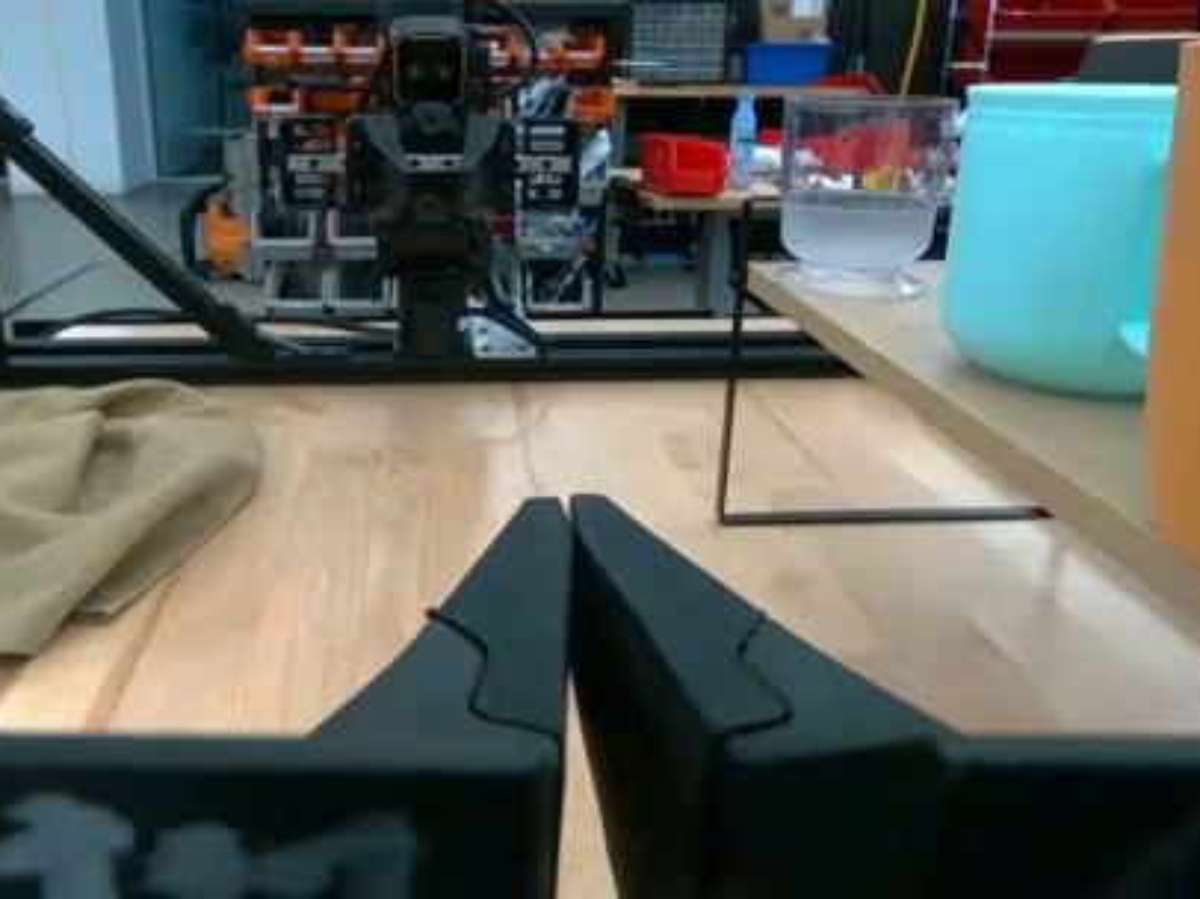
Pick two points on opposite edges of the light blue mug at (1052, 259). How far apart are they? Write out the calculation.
Physical size ≈ 9.0 cm
Opposite edges: (1039, 387), (1072, 84)
Size in pixels = √((1072 − 1039)² + (387 − 84)²) = 305 px
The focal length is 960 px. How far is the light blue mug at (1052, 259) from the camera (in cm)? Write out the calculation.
Depth = focal length × physical size ÷ size in pixels = 960 × 9.0 ÷ 305 = 28.3 cm
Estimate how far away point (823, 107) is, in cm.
42.3
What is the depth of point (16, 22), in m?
5.159
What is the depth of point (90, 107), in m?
5.248
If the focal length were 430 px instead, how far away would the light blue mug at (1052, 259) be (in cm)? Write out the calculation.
Depth = focal length × physical size ÷ size in pixels = 430 × 9.0 ÷ 305 = 12.7 cm
